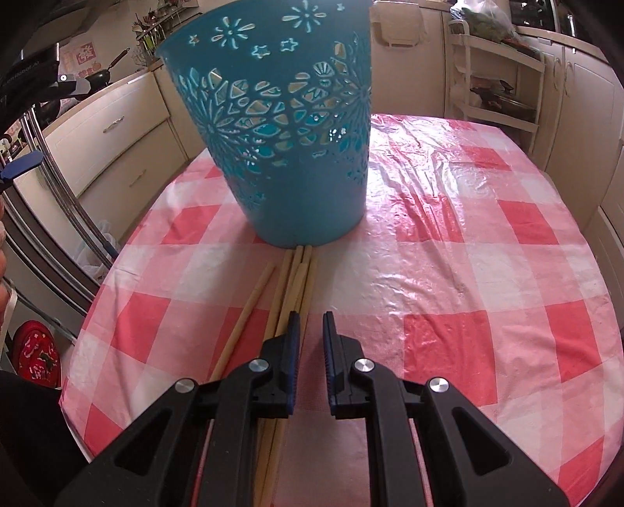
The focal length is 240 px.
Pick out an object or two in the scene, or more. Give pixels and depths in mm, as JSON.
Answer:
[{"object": "pink checked tablecloth", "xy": [468, 253], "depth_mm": 145}, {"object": "teal cut-out plastic holder", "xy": [284, 128], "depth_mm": 100}]

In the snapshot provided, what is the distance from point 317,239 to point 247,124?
9.3 centimetres

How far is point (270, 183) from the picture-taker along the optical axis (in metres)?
0.127

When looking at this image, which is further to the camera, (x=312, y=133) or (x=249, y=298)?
(x=249, y=298)

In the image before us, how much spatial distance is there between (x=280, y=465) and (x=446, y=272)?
14.9 centimetres

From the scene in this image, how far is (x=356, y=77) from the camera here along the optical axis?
0.302 feet

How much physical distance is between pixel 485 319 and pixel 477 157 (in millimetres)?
213

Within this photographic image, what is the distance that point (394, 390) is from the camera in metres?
0.066

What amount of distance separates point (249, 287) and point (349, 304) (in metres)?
0.069

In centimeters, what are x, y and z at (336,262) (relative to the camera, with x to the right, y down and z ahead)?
(1.6, 0.1, 16.2)

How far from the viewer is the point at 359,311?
13.6 centimetres

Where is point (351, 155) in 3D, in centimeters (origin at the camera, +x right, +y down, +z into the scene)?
(2.3, -6.1, 12.8)

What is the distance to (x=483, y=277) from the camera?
0.429 feet

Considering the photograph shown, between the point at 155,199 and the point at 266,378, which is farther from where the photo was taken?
the point at 155,199

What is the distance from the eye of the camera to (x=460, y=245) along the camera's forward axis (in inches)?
5.92

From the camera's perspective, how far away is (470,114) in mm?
598

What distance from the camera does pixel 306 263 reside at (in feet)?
0.532

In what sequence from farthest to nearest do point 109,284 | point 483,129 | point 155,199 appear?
point 155,199
point 483,129
point 109,284
